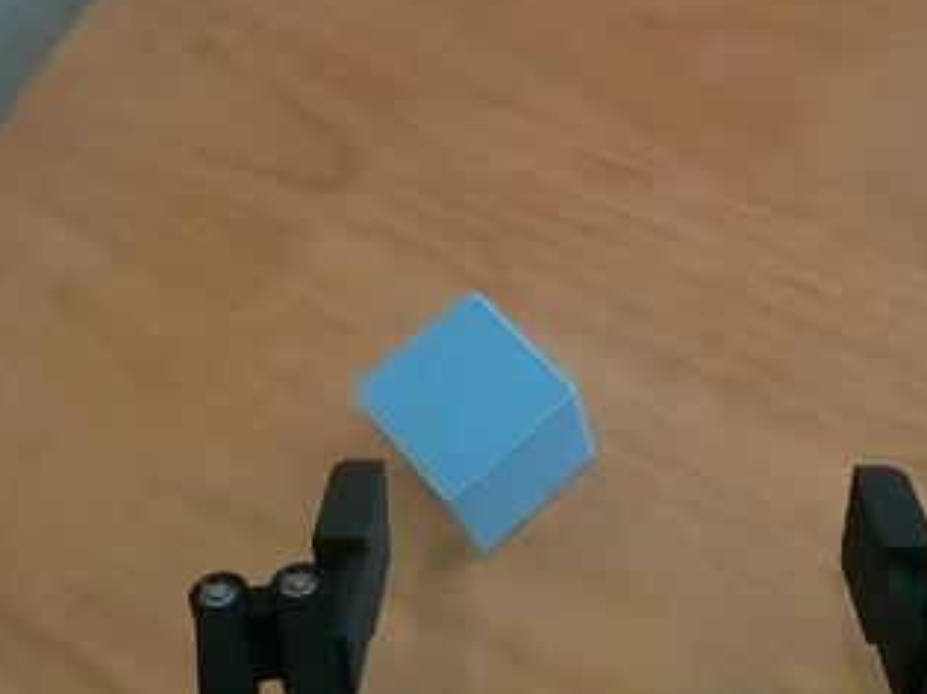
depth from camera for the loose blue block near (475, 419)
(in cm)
20.6 centimeters
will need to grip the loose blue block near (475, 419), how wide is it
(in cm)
3.1 centimeters
